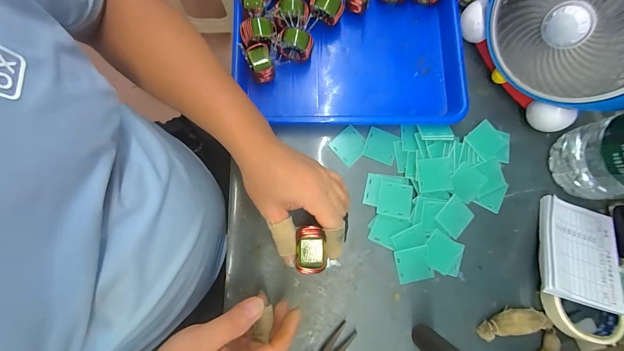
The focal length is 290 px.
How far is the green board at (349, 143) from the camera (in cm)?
41.7
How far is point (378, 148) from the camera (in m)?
0.42
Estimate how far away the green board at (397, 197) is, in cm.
40.1
